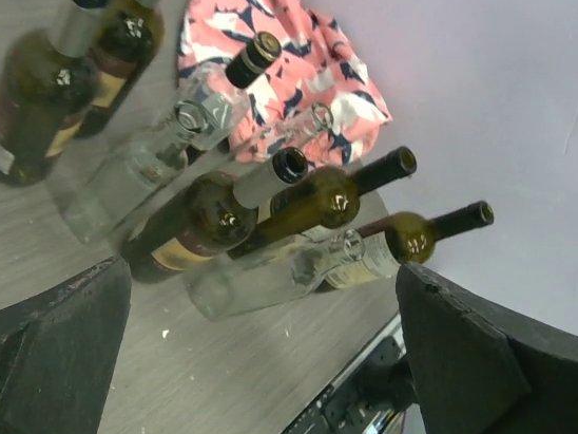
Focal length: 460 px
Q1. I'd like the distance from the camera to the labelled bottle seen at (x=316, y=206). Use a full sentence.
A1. The labelled bottle seen at (x=316, y=206) has a depth from the camera of 0.502 m.

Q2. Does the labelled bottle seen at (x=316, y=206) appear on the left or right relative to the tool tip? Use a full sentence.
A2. To grasp the labelled bottle seen at (x=316, y=206), the jaws have to slide right.

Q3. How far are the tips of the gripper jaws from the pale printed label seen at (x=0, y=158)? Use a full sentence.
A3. Distance from the claw tips to the pale printed label seen at (x=0, y=158) is estimated at 0.400 m.

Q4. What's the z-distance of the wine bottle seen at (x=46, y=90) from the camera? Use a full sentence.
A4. The distance from the camera to the wine bottle seen at (x=46, y=90) is 0.355 m.

